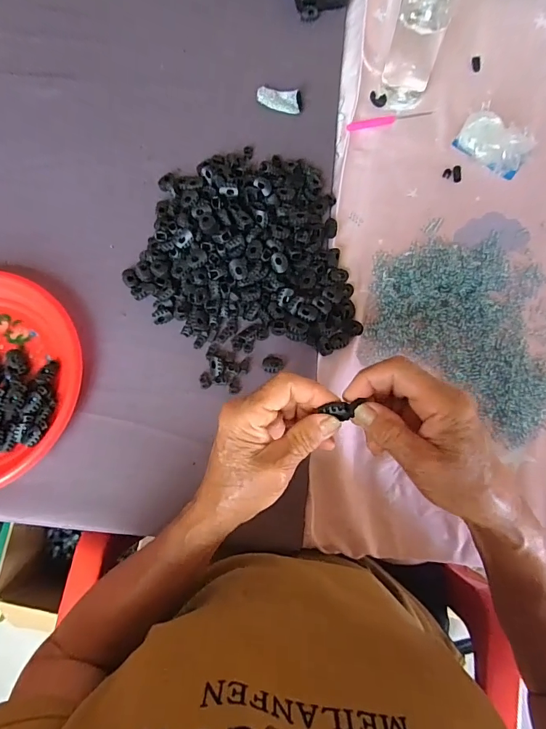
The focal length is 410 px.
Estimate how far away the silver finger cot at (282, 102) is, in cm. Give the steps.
Opposite edges: (256, 98), (302, 102)
Physical span ≈ 5.8 cm
Span in the image = sqrt((302 - 256)^2 + (102 - 98)^2) = 46 px
Depth = focal length * physical span / span in the image = 410 * 5.8 / 46 = 51.7 cm
